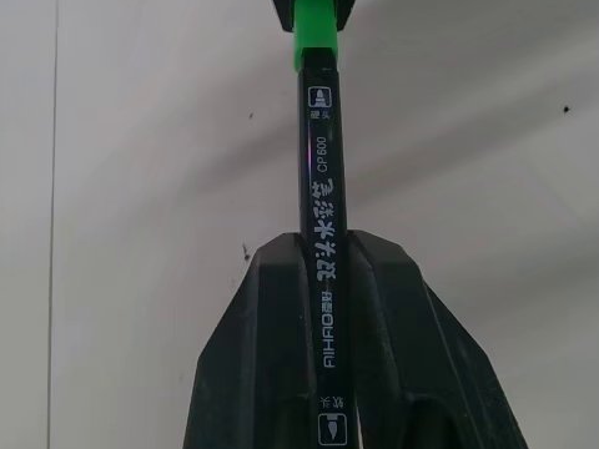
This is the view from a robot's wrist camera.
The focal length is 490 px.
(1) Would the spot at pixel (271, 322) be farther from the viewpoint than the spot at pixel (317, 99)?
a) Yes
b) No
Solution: b
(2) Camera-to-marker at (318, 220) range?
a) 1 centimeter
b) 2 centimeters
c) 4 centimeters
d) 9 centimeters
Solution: d
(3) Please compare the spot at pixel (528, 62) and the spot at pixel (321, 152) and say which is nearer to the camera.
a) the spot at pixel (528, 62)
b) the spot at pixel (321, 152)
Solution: b
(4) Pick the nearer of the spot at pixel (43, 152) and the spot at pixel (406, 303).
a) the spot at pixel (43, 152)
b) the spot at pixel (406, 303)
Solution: b
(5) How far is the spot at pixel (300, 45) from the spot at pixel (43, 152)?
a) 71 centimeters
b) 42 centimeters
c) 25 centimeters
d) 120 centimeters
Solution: c
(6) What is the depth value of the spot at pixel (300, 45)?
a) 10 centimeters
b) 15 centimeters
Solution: a
